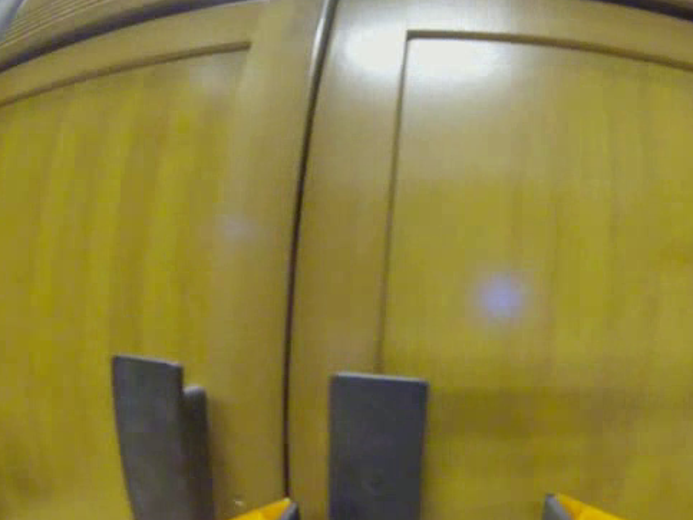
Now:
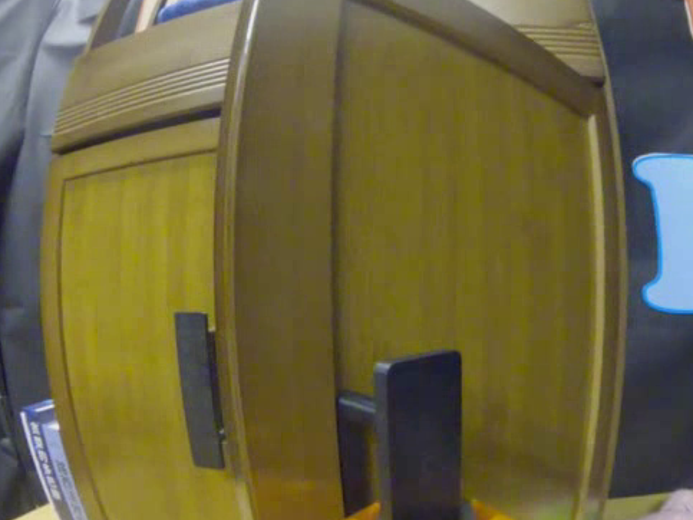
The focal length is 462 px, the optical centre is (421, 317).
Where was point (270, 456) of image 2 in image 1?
moved
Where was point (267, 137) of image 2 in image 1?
moved
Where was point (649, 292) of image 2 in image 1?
out of view
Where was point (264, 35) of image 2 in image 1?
moved
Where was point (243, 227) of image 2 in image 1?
moved
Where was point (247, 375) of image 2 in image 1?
moved
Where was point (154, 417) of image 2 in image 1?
[83, 509]
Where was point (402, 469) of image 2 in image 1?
moved
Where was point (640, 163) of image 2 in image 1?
out of view
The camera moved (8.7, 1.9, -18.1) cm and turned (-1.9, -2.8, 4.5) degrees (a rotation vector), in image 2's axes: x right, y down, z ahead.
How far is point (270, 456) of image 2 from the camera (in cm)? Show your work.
Match in image 1: it moved, so can't triangulate
Depth by eye ≈ 14.8 cm
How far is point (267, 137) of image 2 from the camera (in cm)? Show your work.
Match in image 1: it moved, so can't triangulate
Depth by eye ≈ 14.4 cm
